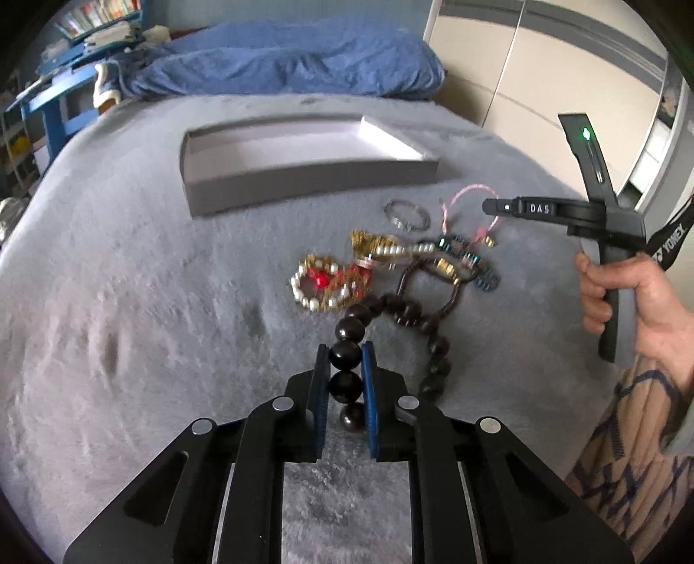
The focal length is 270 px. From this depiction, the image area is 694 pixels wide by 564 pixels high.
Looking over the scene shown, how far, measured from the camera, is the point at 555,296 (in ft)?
0.714

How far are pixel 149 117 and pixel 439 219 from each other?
0.721m

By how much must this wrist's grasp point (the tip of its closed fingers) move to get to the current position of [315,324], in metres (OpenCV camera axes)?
(-0.019, -0.012, 0.030)

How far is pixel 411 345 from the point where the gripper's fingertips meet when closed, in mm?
50

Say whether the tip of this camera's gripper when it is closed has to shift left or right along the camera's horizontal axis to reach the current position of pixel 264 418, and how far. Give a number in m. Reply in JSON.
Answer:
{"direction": "left", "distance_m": 0.024}

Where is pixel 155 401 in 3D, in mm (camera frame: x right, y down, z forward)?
(-105, 62, 108)

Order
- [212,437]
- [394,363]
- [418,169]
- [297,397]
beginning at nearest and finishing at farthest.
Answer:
[212,437], [297,397], [394,363], [418,169]

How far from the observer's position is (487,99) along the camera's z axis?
3.684ft

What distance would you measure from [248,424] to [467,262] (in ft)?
0.696

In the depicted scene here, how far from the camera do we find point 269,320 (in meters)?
0.157

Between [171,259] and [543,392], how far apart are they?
295 millimetres

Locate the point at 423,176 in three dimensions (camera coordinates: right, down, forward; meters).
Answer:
(0.096, -0.138, 0.304)

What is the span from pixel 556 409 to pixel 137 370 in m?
0.279

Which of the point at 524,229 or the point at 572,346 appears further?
the point at 524,229

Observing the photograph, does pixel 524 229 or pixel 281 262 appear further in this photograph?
pixel 524 229

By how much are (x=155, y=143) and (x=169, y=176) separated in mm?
175

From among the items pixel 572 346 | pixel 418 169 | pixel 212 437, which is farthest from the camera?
pixel 418 169

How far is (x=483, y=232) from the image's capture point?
25.5 cm

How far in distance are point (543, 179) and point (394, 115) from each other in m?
0.425

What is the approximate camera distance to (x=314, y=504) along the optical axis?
0.091 meters

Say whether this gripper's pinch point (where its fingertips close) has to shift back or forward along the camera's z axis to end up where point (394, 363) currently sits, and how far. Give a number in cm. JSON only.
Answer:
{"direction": "forward", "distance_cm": 2.0}

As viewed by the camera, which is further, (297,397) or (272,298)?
(272,298)

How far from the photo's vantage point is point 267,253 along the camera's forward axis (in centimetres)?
19.2

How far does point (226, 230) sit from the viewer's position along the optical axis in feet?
0.663

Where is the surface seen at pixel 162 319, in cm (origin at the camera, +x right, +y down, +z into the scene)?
(-11.8, 2.1, 14.2)

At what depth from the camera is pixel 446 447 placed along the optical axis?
5.7 centimetres

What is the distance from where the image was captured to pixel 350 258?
203mm
